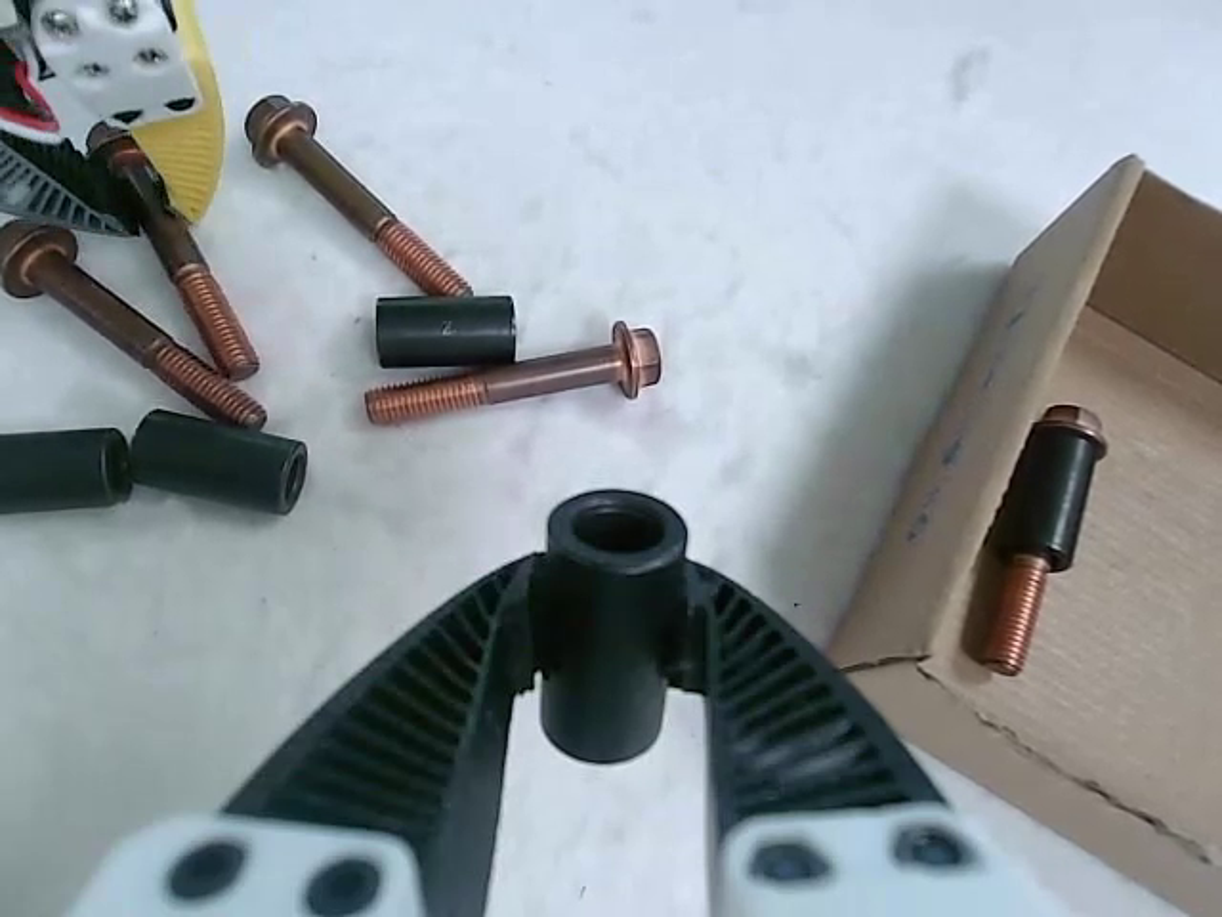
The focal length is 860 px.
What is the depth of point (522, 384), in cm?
20.8
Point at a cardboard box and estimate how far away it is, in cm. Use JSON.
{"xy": [991, 363], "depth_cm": 22.1}
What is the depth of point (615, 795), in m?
0.190
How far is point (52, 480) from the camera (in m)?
0.178
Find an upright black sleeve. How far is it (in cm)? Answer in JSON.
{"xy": [611, 667], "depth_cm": 12.2}
